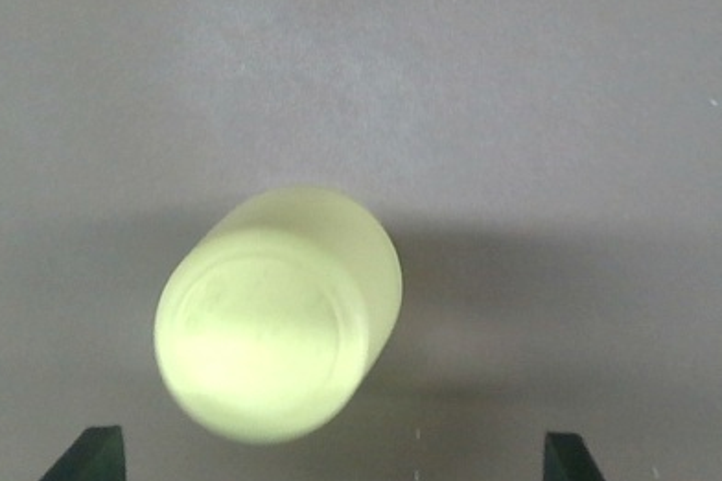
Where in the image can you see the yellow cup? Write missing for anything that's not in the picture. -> (279, 312)
